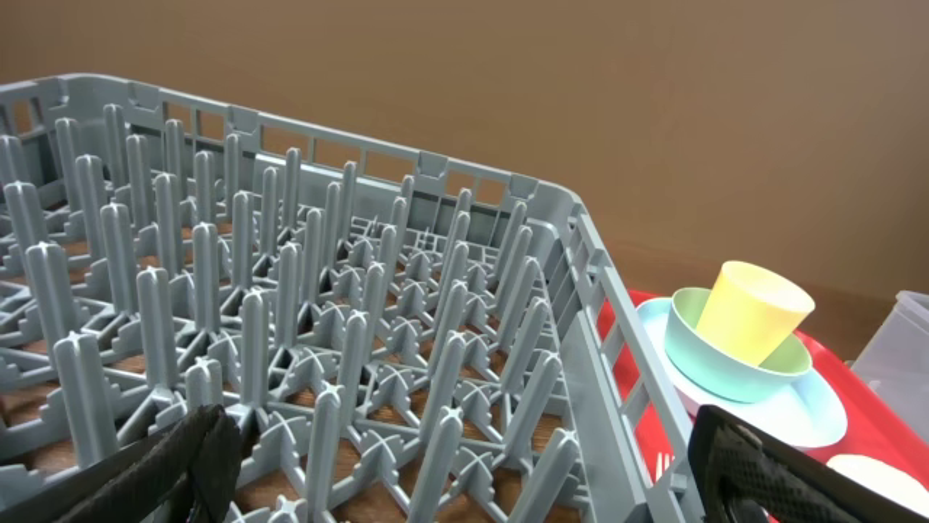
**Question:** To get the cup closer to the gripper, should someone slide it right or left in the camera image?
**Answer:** left

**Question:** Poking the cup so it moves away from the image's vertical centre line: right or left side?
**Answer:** left

